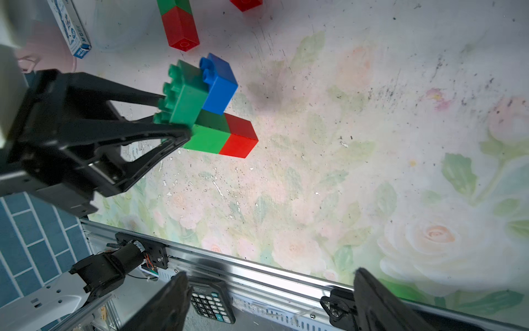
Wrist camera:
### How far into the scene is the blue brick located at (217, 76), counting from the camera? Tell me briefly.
Roughly 139 mm from the viewpoint.

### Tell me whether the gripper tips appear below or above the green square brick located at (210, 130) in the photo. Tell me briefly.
The gripper tips appear below the green square brick located at (210, 130) in the photo.

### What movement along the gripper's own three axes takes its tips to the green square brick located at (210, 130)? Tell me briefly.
About 54 mm left, 43 mm up and 105 mm forward.

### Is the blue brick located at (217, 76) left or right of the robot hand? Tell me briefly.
Pretty sure it's left.

